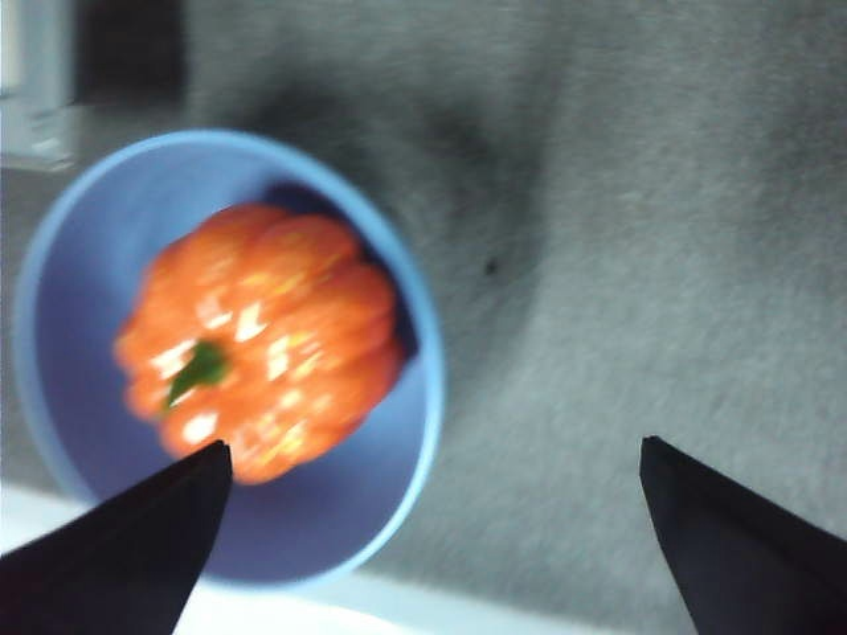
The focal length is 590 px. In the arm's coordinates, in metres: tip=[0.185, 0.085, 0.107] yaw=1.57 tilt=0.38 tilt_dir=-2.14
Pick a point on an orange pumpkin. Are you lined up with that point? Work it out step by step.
Orange pumpkin: at (257, 344)
Where the gripper would land: (515, 361)
Error right in the image: about -0.061 m
Error up in the image: about 0.013 m
Image right, in the arm's axes = (cos(yaw), sin(yaw)) = (cos(1.57), sin(1.57)) = (0.001, 1.000)
Image up, in the arm's axes = (-sin(yaw), cos(yaw)) = (-1.000, 0.001)
Move = error right * image right + error up * image up = -0.061 * (0.001, 1.000) + 0.013 * (-1.000, 0.001) = (-0.013, -0.061) m
Goal = tip + move = (0.185, 0.085) + (-0.013, -0.061) = (0.172, 0.024) m
Distance to move = sqrt((-0.013)^2 + (-0.061)^2) = 0.062 m
Lined up (within 0.02 m)? 0.062 >= 0.02, so no
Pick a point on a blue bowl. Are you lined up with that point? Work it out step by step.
Blue bowl: at (305, 525)
Where the gripper would land: (515, 361)
Error right in the image: about -0.060 m
Error up in the image: about -0.052 m
Image right, in the arm's axes = (cos(yaw), sin(yaw)) = (cos(1.57), sin(1.57)) = (0.001, 1.000)
Image up, in the arm's axes = (-sin(yaw), cos(yaw)) = (-1.000, 0.001)
Move = error right * image right + error up * image up = -0.060 * (0.001, 1.000) + (-0.052) * (-1.000, 0.001) = (0.052, -0.060) m
Goal = tip + move = (0.185, 0.085) + (0.052, -0.060) = (0.237, 0.025) m
Distance to move = sqrt(0.052^2 + (-0.060)^2) = 0.079 m
Lined up (within 0.02 m)? 0.079 >= 0.02, so no
